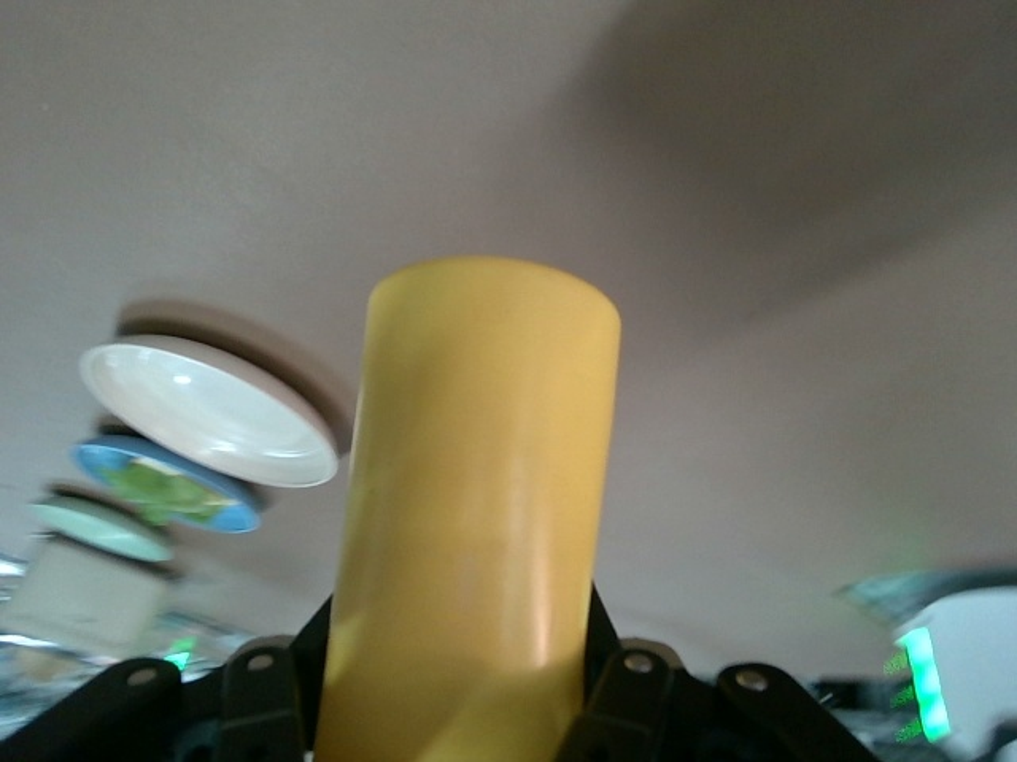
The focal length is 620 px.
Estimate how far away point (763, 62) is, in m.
0.199
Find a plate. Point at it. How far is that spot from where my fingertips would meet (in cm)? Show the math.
Where the fingertips would meet: pixel (472, 607), depth ≈ 16.4 cm
Plate: pixel (210, 405), depth ≈ 49.3 cm
Ahead = object depth - fingertip depth = 49.3 - 16.4 = 32.9 cm
Right of the fingertips ≈ -23.2 cm
Down from the fingertips ≈ -4.2 cm
Distance = √(ahead² + right² + down²) = √(32.9² + (-23.2)² + (-4.2)²) = 40.5 cm
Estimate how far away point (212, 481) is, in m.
0.591
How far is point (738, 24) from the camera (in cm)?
19.1
